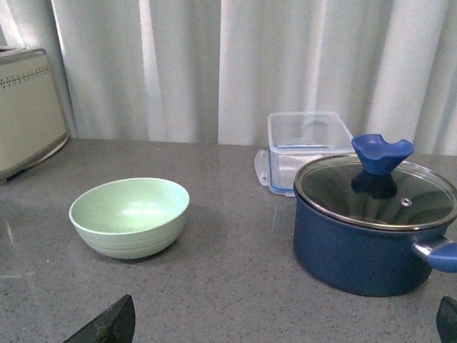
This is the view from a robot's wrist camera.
The green bowl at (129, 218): how far in front of the fingers, along the direction the hand points? 34.5 cm.
Looking at the image, is the green bowl situated on the gripper's left or right? Left.
